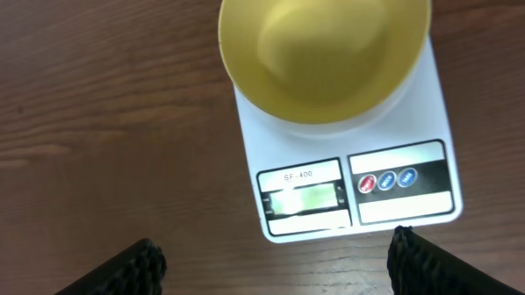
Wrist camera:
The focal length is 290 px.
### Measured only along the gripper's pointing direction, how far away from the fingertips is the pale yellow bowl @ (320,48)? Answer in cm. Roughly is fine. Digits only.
14

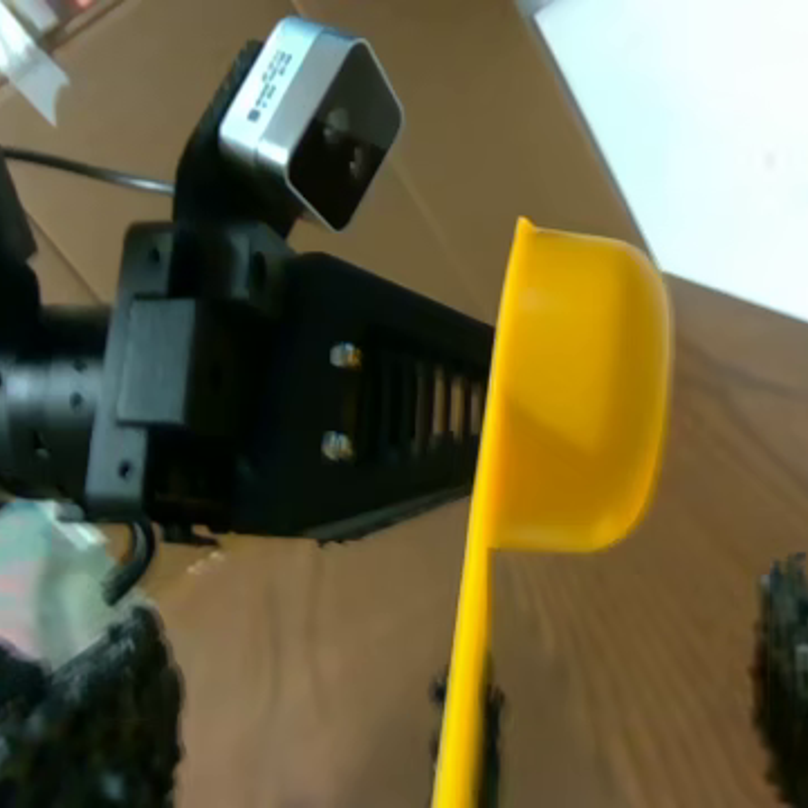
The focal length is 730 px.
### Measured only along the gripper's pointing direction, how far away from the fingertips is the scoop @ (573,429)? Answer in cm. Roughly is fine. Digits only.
4

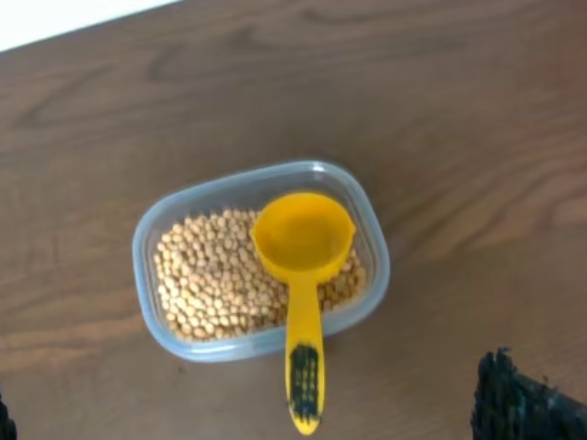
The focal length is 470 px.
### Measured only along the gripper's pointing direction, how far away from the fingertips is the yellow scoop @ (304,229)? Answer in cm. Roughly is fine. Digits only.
23

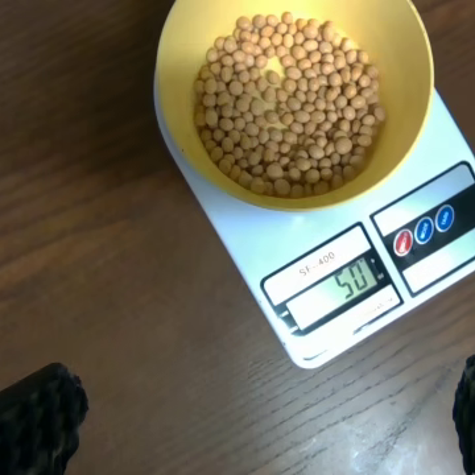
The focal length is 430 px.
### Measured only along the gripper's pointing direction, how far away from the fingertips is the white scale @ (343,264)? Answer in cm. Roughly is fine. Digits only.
14

